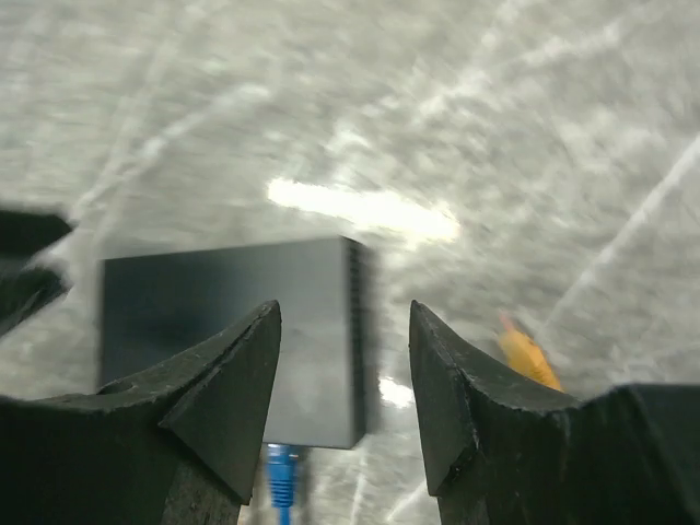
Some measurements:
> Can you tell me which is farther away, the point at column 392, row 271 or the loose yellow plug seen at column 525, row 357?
Farther: the point at column 392, row 271
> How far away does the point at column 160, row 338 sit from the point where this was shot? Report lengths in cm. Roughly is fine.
Approximately 24 centimetres.
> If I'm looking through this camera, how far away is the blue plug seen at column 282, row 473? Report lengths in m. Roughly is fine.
Roughly 0.22 metres from the viewpoint.
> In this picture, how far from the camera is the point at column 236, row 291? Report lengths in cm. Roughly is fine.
About 22 centimetres.
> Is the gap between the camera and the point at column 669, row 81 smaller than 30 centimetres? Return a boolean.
true
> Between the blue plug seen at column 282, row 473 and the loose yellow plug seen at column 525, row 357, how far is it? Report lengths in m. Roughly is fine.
I get 0.13 metres.
